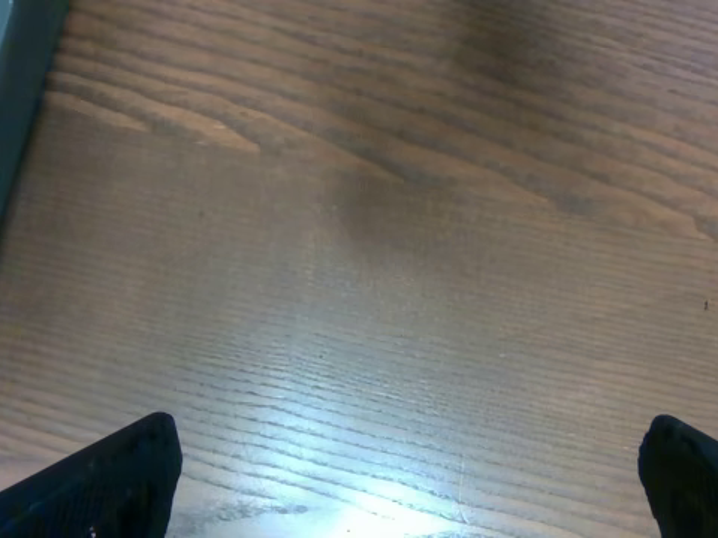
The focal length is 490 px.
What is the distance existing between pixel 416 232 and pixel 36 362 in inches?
8.38

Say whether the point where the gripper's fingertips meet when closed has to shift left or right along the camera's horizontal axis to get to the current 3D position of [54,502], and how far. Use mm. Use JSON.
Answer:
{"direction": "left", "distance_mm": 50}

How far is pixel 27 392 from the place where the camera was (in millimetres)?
273

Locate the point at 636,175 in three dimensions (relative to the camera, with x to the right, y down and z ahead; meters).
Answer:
(0.153, -0.052, 0.254)

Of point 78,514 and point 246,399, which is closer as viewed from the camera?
point 78,514

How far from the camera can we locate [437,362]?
260 millimetres

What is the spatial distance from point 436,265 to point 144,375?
6.54 inches

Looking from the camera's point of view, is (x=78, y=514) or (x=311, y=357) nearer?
(x=78, y=514)

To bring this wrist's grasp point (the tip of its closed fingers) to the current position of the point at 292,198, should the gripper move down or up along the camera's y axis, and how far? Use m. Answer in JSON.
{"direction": "up", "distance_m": 0.072}

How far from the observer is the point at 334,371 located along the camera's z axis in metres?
0.263

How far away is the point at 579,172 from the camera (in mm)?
256

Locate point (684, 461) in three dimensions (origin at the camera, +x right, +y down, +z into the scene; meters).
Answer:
(0.055, 0.032, 0.076)

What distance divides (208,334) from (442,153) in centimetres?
15.8

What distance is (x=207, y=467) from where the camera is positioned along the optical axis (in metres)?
0.267

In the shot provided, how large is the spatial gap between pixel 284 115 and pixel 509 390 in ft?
0.629

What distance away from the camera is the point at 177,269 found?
0.269 meters

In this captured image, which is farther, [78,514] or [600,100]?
[600,100]

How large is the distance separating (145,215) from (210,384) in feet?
0.316

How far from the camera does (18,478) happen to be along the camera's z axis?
0.895ft

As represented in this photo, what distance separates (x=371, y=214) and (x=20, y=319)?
0.636 ft

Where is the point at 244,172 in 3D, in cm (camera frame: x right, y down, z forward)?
(-6.0, -5.1, 26.7)

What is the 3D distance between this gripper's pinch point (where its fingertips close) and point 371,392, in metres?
0.170

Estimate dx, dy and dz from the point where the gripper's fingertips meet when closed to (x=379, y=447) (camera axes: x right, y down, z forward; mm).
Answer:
(3, 62, 167)

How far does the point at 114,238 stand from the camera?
27.1 cm

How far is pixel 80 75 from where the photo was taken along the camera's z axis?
0.894 feet
